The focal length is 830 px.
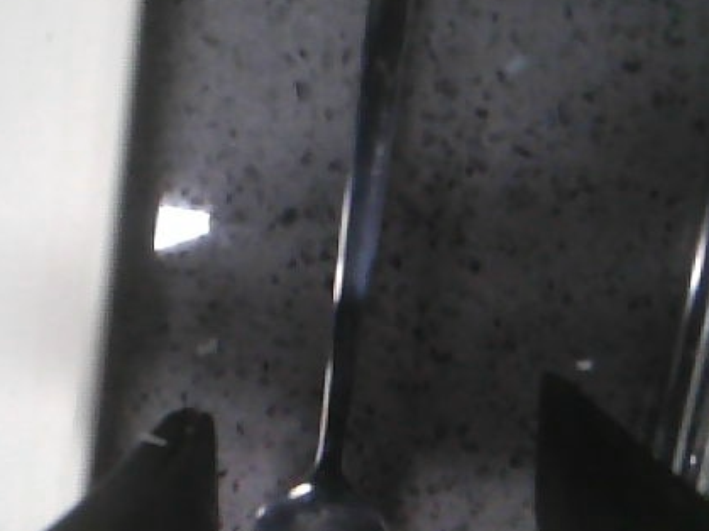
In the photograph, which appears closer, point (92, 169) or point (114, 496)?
point (114, 496)

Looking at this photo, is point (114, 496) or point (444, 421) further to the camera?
point (444, 421)

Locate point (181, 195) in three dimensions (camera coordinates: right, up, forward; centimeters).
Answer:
(-3.0, 1.2, 14.6)

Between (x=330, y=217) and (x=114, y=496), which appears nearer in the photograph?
(x=114, y=496)

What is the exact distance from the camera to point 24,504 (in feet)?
0.521

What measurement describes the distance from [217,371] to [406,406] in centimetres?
3.6

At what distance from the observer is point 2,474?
15.7 cm

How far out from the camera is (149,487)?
91 millimetres

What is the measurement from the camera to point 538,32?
0.140 m

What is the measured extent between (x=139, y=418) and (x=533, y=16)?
0.101 meters

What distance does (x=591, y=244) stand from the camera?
14.8 centimetres

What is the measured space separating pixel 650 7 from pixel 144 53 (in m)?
0.086

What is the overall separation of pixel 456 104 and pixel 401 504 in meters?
0.076

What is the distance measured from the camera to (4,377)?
6.03 inches

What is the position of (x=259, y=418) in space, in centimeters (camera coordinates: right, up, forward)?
(-1.8, -2.8, 15.6)

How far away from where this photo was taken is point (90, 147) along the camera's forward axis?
14.2 centimetres

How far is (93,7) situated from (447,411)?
3.70 inches

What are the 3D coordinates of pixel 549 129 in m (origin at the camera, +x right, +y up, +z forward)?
(0.034, 0.024, 0.144)

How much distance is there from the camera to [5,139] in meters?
0.143

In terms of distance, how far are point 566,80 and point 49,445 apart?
0.114m

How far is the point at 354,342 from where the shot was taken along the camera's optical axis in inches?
5.99
